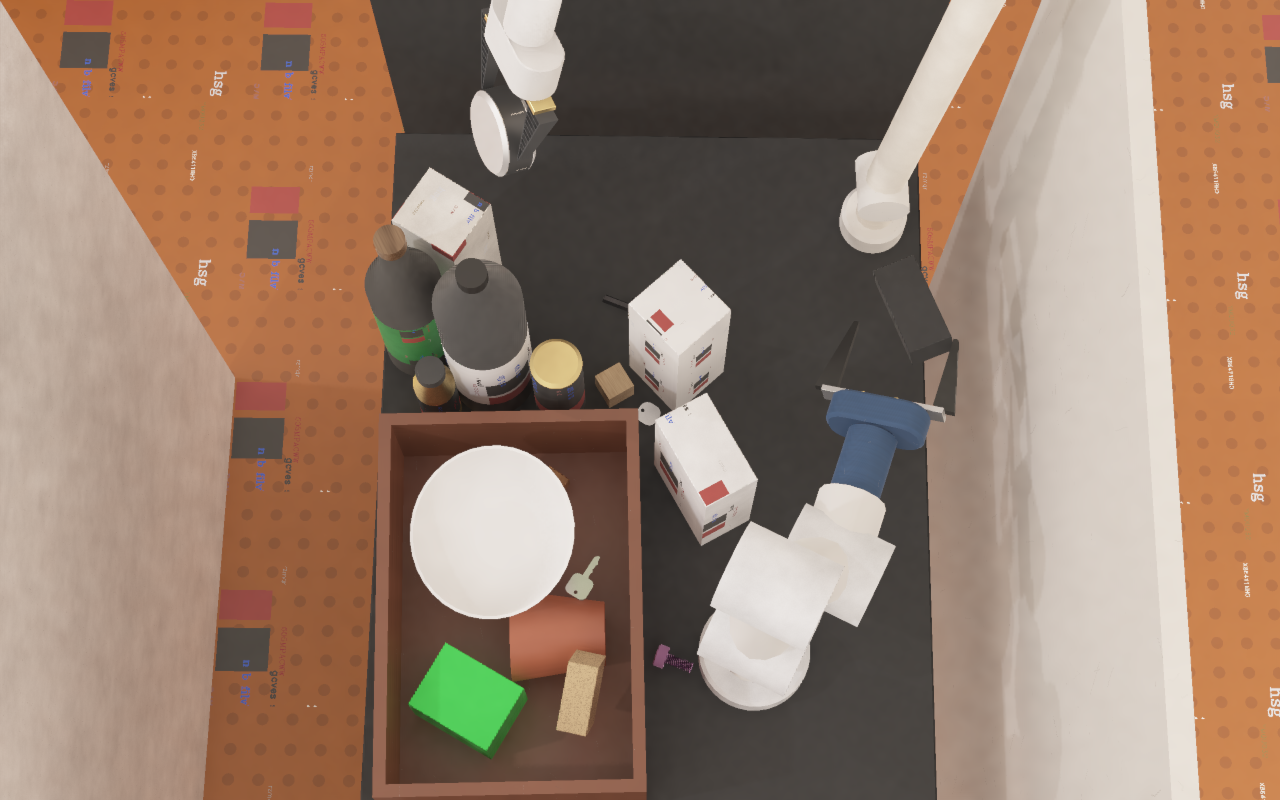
- How much distance separates the camera from the point at (240, 294)?
(A) 6.13 m
(B) 1.66 m
(C) 3.19 m
(D) 0.87 m
- C
- Camera-to-key near (582, 582) range?
(A) 5.68 m
(B) 3.40 m
(C) 2.03 m
- C
- Estimate depth: the can near (557, 376).
(A) 1.18 m
(B) 2.03 m
- B
